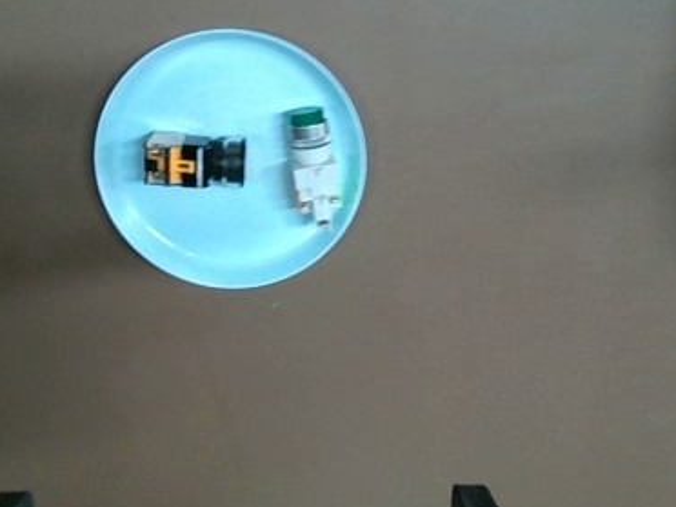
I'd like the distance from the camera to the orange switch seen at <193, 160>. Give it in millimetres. I'd say 463 millimetres.
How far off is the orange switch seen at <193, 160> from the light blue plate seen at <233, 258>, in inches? Close to 3.6 inches.
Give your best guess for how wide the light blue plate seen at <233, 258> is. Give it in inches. It's about 7.4 inches across.
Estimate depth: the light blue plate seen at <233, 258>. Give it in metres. It's 0.522 metres away.
